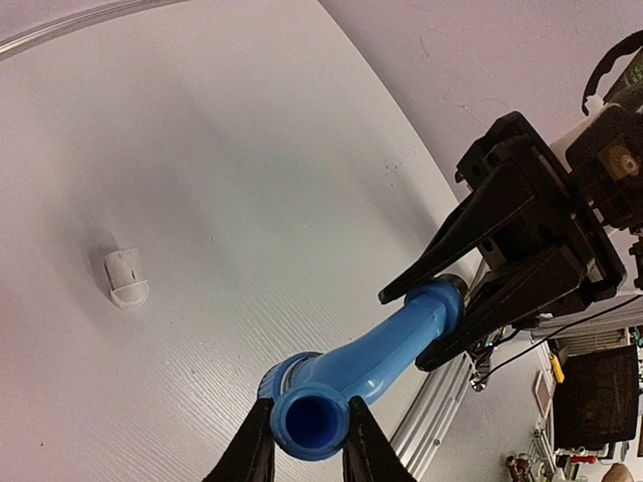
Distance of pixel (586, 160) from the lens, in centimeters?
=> The camera is 8.4cm from pixel (586, 160).
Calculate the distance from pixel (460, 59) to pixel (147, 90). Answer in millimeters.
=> About 536mm apart.
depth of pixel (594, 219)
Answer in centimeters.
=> It's about 11.8cm away.
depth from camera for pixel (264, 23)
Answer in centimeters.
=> That's 49.6cm.
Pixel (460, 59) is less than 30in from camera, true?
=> yep
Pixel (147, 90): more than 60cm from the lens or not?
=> nope
